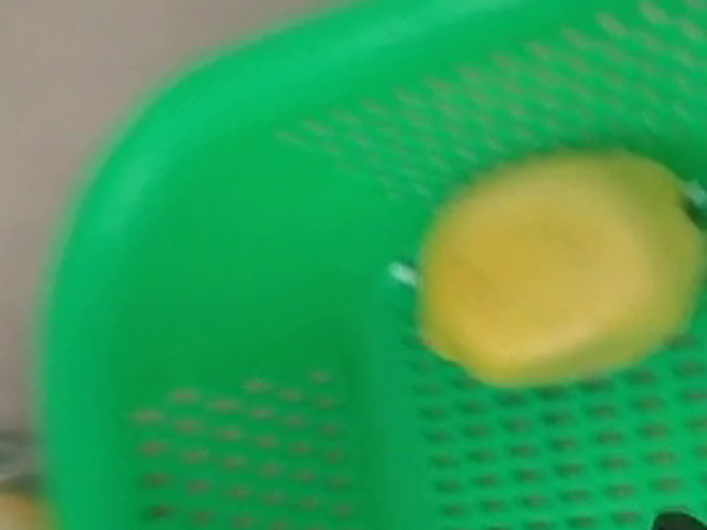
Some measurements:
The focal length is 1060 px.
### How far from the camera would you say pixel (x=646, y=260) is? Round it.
It's about 23 centimetres away.

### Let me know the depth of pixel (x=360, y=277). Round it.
About 29 centimetres.

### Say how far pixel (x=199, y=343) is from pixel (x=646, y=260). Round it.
Straight line: 11 centimetres.

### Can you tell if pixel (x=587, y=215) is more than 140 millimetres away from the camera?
yes

